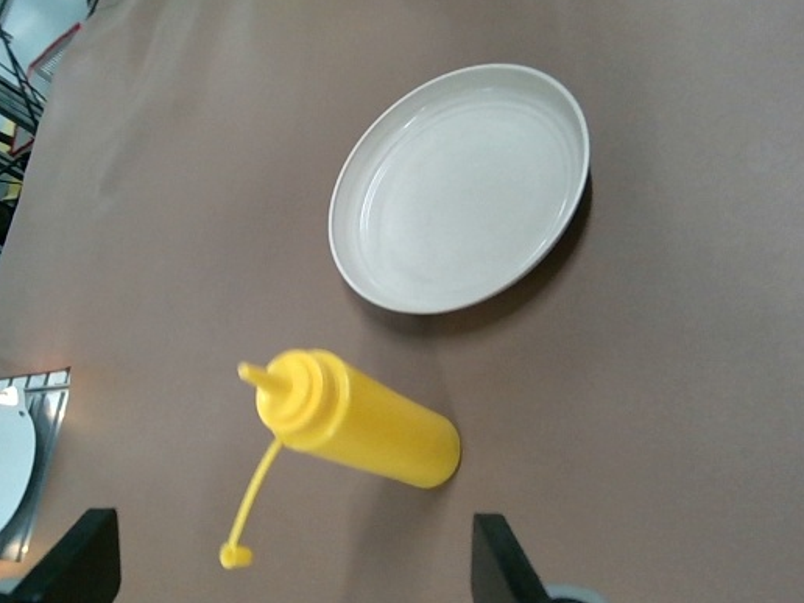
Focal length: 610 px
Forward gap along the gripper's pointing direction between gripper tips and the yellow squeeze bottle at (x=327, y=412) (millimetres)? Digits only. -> 98
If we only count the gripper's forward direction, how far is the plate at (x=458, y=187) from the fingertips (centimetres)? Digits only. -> 29.4
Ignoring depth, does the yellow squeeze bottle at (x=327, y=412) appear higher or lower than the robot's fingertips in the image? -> higher
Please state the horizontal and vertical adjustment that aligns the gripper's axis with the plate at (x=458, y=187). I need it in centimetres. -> right: 10.0, up: 11.4
